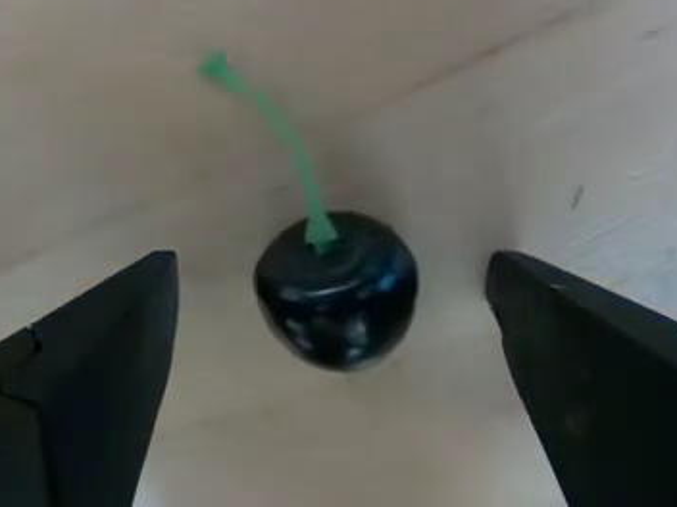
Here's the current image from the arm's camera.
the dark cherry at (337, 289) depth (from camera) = 4.0 inches
